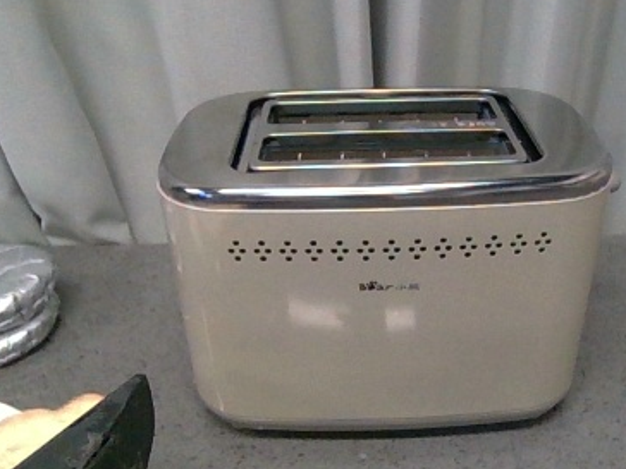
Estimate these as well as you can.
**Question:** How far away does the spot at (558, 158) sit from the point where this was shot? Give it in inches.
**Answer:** Approx. 14.1 inches

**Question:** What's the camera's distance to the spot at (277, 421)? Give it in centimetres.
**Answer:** Approx. 42.4 centimetres

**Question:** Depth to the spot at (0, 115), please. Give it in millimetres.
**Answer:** Approx. 580 millimetres

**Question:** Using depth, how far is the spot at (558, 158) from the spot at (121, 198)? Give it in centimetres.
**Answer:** Approx. 43.6 centimetres

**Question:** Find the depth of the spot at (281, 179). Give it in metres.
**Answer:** Approx. 0.350 metres

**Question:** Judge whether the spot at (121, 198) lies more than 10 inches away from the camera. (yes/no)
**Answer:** Yes

